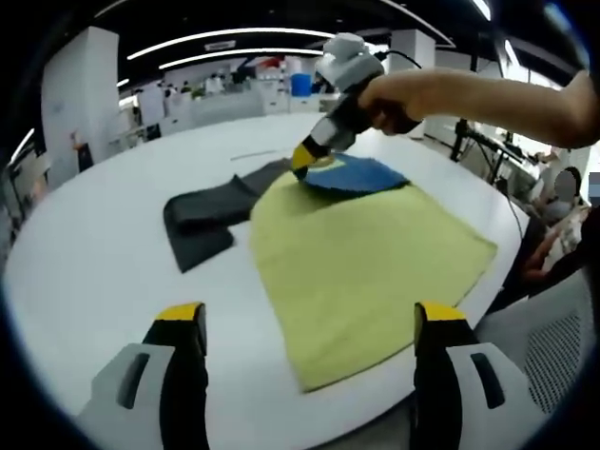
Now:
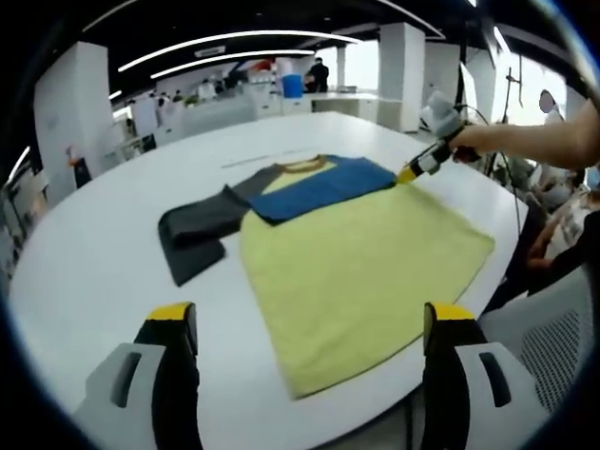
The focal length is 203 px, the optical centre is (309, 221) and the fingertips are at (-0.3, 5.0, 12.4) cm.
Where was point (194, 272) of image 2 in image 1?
[201, 259]
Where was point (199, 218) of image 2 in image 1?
[207, 205]
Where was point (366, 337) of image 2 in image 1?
[372, 333]
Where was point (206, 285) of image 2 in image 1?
[214, 273]
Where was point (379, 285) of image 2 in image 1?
[386, 283]
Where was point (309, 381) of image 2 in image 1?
[316, 376]
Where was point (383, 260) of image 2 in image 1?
[390, 258]
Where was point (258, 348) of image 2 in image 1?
[267, 339]
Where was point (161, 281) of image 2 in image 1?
[165, 266]
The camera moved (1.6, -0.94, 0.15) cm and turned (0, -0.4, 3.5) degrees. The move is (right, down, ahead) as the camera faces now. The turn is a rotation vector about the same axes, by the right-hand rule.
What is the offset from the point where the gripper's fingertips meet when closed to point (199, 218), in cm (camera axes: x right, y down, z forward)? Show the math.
Same point in image 1: (207, 205)
Lens distortion: too large to triangulate
Estimated depth ≈ 31.1 cm
Right of the camera ≈ -18.9 cm
Down from the camera ≈ -0.5 cm
Offset = (right, down, depth) - fingertips = (-18.9, -0.5, 31.1) - (-0.3, 5.0, 12.4) = (-18.6, -5.5, 18.7) cm
Is that point where the fingertips would close? no
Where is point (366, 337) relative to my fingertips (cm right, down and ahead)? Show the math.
Same point in image 1: (372, 333)
Lens distortion: too large to triangulate
Estimated depth ≈ 16.9 cm
Right of the camera ≈ 5.6 cm
Down from the camera ≈ 11.3 cm
Offset = (right, down, depth) - fingertips = (5.6, 11.3, 16.9) - (-0.3, 5.0, 12.4) = (5.9, 6.3, 4.5) cm
Is that point where the fingertips would close? no
